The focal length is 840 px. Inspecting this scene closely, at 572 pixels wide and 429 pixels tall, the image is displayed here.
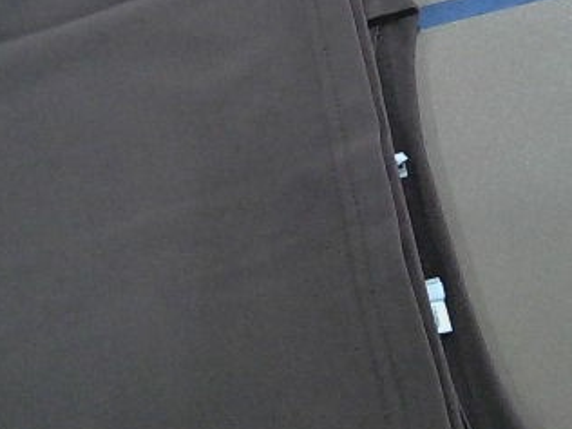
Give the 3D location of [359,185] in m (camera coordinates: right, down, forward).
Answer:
(0.027, -0.011, 0.305)

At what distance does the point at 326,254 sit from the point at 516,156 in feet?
0.249

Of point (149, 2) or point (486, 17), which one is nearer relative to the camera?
point (486, 17)

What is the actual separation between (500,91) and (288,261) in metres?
0.099

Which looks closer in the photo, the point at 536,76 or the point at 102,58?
the point at 536,76

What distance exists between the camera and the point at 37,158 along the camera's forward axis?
359mm

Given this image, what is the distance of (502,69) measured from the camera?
30.2 cm

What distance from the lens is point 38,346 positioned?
329 millimetres

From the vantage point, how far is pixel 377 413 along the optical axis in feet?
0.908

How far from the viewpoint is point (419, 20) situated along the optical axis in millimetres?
321

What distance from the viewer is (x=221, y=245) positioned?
1.039 feet

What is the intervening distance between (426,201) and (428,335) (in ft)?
0.158

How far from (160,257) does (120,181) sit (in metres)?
0.039

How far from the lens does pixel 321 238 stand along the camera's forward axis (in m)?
0.304

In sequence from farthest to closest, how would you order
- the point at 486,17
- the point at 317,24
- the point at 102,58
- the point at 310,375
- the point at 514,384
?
the point at 102,58 > the point at 317,24 > the point at 486,17 > the point at 310,375 > the point at 514,384

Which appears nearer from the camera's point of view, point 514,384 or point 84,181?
point 514,384

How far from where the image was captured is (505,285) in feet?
0.908

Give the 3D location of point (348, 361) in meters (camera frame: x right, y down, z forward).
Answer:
(0.021, 0.050, 0.286)

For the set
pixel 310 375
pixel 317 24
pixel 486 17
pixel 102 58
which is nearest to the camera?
pixel 310 375

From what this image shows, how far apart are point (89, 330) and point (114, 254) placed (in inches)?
1.19

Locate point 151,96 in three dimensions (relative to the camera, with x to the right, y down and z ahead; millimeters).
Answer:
(-56, -49, 350)

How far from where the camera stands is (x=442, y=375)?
27.3 cm
